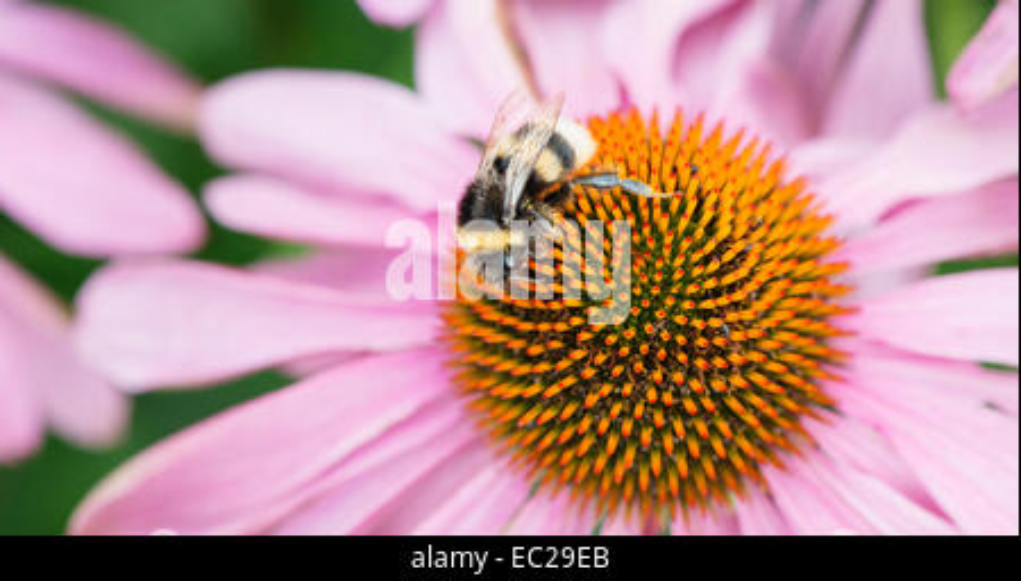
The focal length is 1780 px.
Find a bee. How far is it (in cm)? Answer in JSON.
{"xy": [529, 173], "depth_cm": 13.7}
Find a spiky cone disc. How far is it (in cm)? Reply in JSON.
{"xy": [677, 330], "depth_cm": 14.2}
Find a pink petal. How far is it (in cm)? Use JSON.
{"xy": [266, 457], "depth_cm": 15.8}
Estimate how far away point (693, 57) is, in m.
0.164
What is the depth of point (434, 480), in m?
0.165
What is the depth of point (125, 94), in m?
0.166
